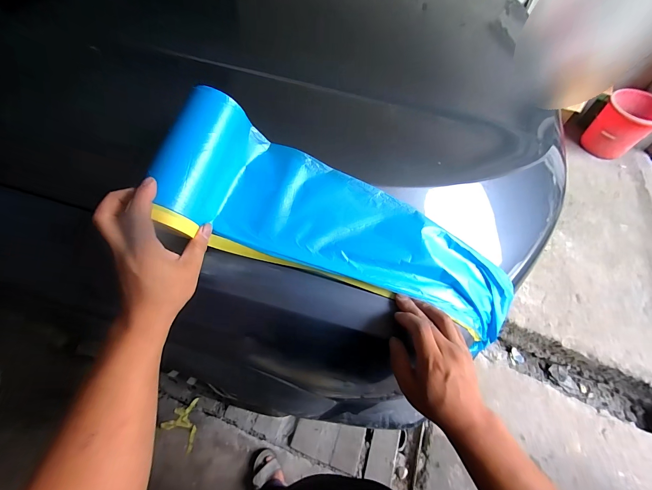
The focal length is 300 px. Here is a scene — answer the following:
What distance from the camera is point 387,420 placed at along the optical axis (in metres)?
0.70

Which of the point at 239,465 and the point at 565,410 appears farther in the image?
the point at 565,410

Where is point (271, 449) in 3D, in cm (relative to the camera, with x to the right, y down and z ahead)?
(-20.2, 76.4, 110.6)

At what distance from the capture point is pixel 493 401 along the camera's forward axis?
1.25m

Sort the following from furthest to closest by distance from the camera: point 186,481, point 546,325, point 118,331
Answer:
point 546,325, point 186,481, point 118,331

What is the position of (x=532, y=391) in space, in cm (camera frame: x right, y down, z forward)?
(88.0, 62.3, 126.0)

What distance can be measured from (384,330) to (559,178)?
502mm

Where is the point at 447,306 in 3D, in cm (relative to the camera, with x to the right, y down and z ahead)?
(15.6, 7.9, 38.0)

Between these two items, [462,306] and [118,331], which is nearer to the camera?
[118,331]

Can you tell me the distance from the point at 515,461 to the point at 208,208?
1.350 ft

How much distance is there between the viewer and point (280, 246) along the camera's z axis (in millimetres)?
372

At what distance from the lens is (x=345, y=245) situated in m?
0.38

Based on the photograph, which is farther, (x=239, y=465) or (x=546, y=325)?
(x=546, y=325)

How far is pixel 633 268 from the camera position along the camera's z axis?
1.64m

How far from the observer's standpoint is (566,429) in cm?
119.1

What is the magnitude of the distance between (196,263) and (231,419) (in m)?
1.11

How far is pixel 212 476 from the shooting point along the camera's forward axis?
3.440 feet

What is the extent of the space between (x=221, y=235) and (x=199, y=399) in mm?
1154

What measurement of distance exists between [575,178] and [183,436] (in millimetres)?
2775

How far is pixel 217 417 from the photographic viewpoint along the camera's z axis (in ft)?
3.87

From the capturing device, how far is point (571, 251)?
1.73m

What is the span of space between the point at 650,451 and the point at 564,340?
452 millimetres

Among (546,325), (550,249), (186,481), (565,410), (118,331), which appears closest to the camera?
(118,331)
